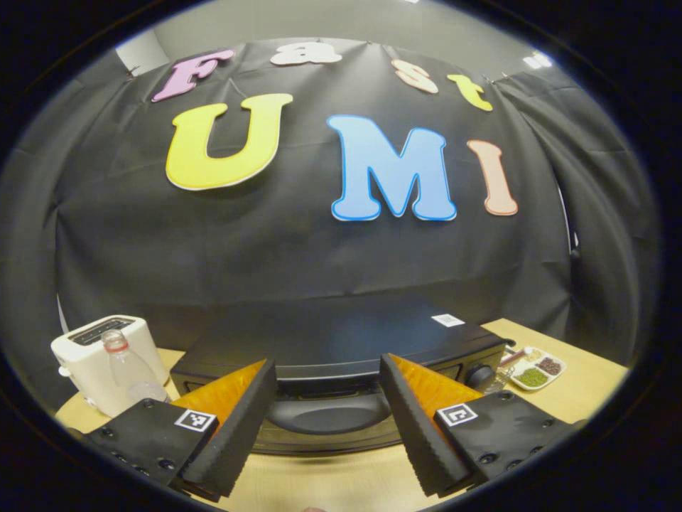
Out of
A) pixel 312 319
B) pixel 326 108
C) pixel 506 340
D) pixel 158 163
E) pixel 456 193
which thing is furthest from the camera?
pixel 456 193

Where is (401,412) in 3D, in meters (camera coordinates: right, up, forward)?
(0.033, -0.087, 0.085)

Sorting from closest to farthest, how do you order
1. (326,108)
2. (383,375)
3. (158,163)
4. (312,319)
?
1. (383,375)
2. (312,319)
3. (158,163)
4. (326,108)

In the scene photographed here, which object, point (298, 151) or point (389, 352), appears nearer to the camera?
point (389, 352)

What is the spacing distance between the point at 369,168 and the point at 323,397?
1.805 ft

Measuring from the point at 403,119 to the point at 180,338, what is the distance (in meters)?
0.949

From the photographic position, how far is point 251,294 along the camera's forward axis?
485 millimetres

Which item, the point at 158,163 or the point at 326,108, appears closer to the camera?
the point at 158,163

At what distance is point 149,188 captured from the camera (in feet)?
1.331

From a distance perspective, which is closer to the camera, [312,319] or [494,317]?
[312,319]

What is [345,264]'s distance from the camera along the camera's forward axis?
1.741 feet

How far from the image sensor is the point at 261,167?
472 millimetres

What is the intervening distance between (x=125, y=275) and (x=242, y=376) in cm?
58.0

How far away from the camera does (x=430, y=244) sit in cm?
57.8

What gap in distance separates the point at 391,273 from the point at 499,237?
0.452 metres

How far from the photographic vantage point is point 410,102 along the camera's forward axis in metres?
0.573

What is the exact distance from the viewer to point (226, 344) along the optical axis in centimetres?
21.2

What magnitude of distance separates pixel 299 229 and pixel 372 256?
0.617 ft

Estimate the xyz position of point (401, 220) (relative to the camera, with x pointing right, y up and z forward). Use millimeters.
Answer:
(153, 101, 558)

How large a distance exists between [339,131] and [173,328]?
730 mm

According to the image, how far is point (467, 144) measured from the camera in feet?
2.017

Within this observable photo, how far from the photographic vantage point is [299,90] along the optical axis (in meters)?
0.496

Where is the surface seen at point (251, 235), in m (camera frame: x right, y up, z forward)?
(-0.202, 0.053, 0.482)
